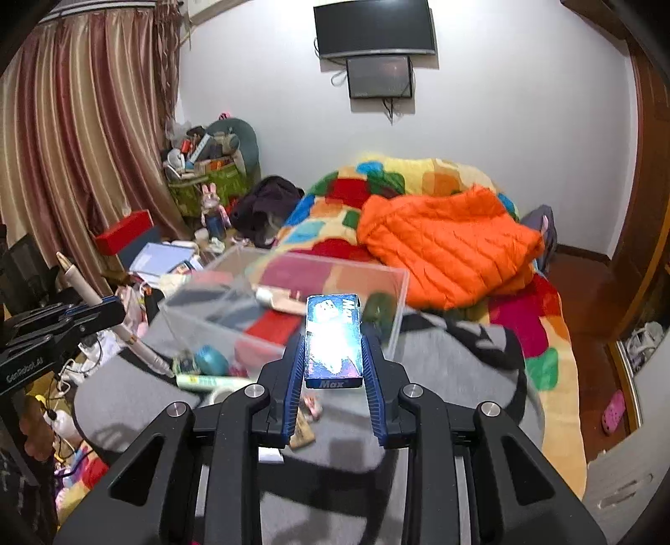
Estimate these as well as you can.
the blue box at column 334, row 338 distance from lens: 0.12 metres
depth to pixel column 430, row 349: 0.28 metres
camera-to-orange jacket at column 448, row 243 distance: 0.52 metres
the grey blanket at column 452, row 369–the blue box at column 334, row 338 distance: 0.20 metres
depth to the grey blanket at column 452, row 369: 0.25 metres
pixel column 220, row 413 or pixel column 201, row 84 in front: pixel column 220, row 413
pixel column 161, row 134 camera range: 1.57 metres
